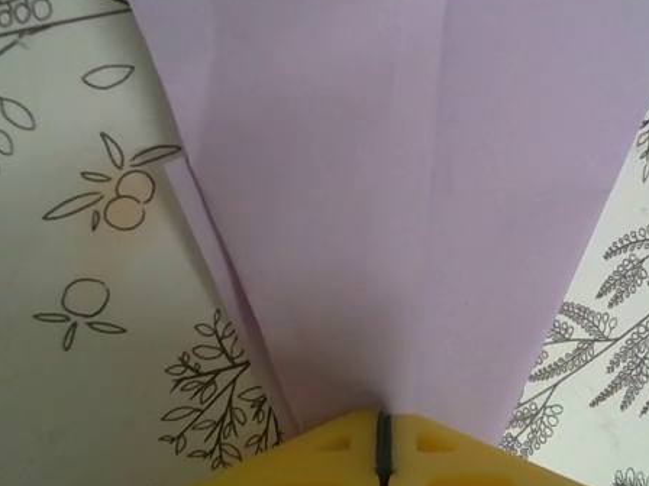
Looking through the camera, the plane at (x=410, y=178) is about 3.7 inches away.
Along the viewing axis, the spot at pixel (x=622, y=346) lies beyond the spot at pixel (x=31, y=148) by 1.3 inches.
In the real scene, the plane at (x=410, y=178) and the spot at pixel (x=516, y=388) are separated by 1.8 inches, point to point.
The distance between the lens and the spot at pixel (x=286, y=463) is 2.9 inches.
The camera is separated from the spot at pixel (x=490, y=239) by 3.9 inches.
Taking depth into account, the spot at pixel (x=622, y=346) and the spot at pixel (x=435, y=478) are 2.4 inches apart.
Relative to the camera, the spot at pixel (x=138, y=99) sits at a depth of 3.2 inches.
